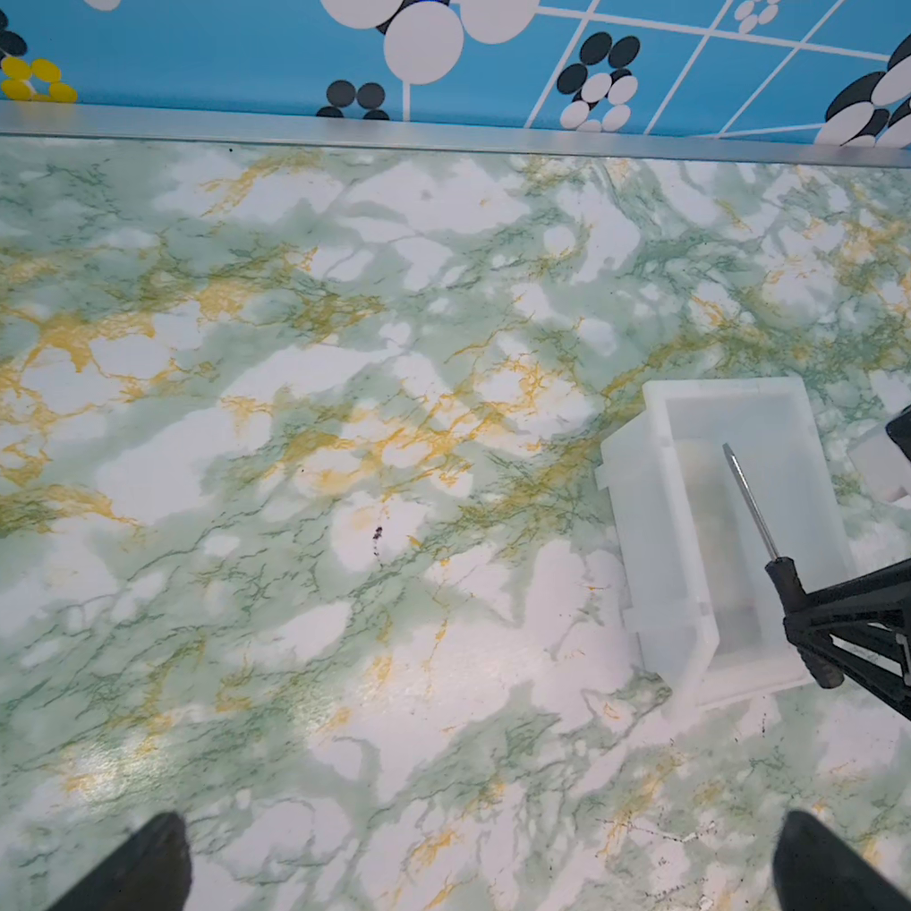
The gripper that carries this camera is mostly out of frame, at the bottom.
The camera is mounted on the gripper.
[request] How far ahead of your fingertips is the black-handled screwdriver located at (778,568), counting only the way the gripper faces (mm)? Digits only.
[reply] 227
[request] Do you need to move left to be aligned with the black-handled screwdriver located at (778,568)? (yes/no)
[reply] no
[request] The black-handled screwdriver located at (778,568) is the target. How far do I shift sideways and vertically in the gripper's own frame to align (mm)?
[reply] 177 to the right and 99 down
